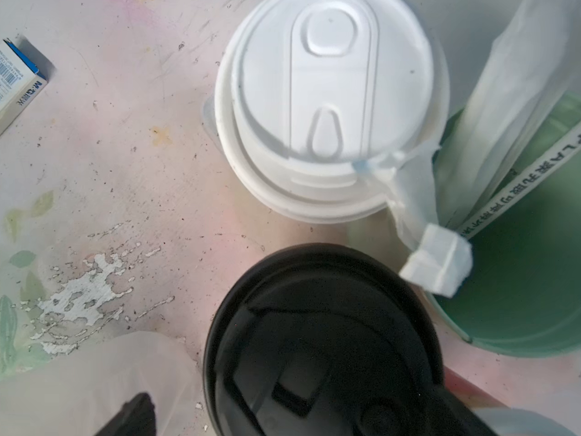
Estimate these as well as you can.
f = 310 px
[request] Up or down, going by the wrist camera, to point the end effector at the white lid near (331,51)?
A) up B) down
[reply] A
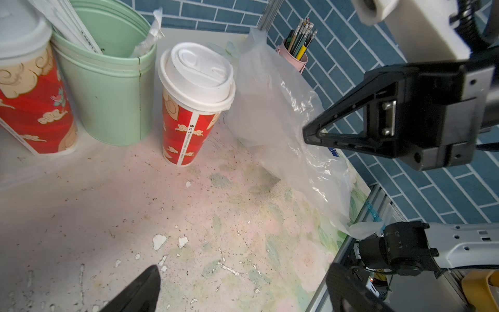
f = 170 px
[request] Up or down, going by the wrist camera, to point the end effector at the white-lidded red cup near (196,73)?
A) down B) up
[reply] B
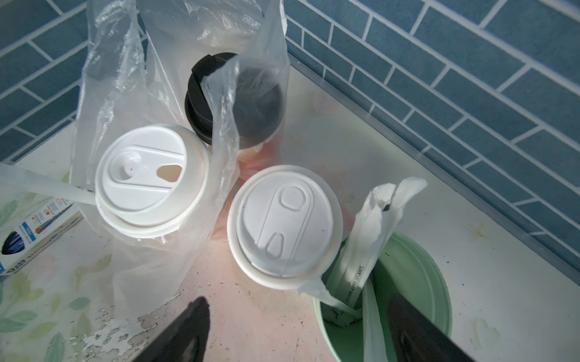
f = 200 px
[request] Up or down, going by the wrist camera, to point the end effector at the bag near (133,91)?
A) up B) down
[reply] A
